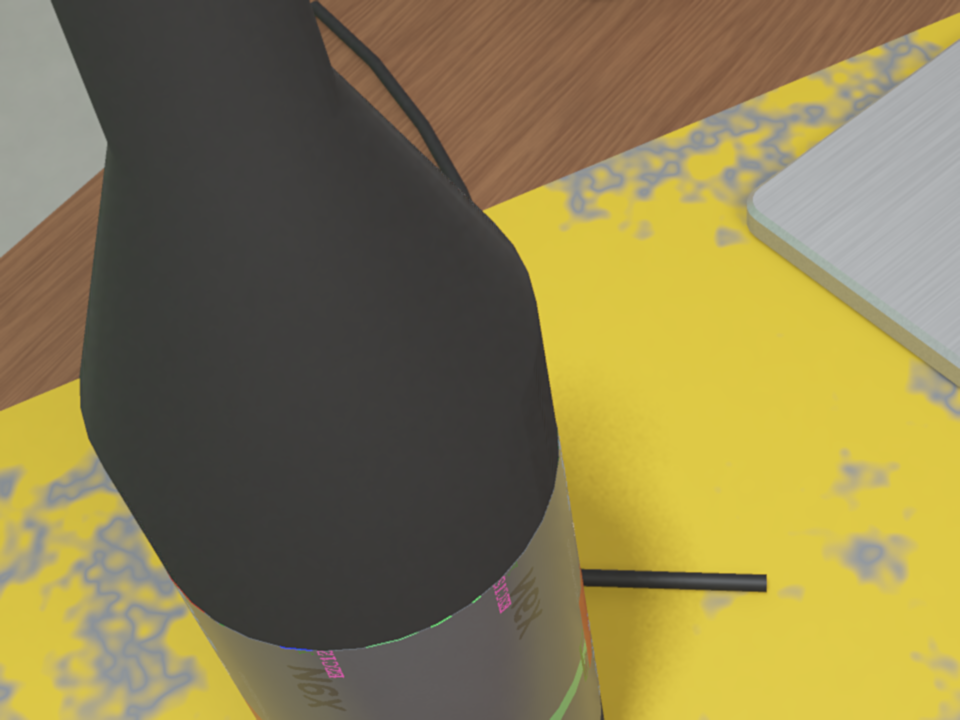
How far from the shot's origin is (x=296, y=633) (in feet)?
0.81

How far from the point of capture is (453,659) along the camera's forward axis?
0.26 metres

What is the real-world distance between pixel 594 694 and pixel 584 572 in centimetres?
7.9

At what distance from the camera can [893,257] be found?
461 mm

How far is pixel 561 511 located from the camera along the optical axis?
0.901 feet

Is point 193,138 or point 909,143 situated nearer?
point 193,138

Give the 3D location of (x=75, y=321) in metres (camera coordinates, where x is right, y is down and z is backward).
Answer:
(-0.136, -0.013, -0.506)

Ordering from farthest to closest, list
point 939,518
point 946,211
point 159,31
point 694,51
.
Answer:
point 694,51 → point 946,211 → point 939,518 → point 159,31

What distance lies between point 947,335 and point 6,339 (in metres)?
0.30

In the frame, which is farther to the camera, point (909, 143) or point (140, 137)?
point (909, 143)

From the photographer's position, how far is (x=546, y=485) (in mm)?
259

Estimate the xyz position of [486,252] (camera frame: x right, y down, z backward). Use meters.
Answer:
(0.001, -0.017, -0.232)

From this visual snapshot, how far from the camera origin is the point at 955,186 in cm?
47.5

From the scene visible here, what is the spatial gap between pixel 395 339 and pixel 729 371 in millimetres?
260

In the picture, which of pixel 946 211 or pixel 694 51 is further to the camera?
pixel 694 51

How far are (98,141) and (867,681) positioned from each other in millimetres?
1309

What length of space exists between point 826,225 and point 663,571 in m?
0.13

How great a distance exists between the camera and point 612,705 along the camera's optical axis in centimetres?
39.9

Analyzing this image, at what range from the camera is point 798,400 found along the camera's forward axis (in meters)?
0.45

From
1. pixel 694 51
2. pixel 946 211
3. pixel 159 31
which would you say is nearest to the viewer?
pixel 159 31

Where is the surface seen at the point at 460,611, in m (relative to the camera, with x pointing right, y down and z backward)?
(-0.003, 0.042, -0.253)

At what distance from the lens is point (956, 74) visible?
50.4cm

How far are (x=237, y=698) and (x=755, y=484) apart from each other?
15.8 cm
